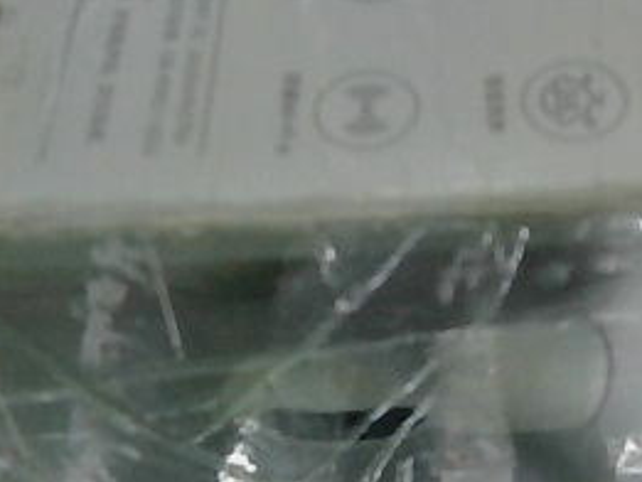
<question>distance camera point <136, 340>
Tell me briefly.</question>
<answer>The estimated depth of point <136, 340> from the camera is 0.116 metres.</answer>
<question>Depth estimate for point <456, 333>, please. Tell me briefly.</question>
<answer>The estimated depth of point <456, 333> from the camera is 0.112 metres.</answer>
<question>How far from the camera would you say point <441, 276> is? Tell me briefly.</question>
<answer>In camera coordinates, point <441, 276> has a depth of 0.104 metres.</answer>
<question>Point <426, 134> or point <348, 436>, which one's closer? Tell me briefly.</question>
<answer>Of point <348, 436> and point <426, 134>, the one in front from the camera's view is point <426, 134>.</answer>
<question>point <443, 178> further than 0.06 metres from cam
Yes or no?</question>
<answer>yes</answer>
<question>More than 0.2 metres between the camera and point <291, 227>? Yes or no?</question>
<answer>no</answer>
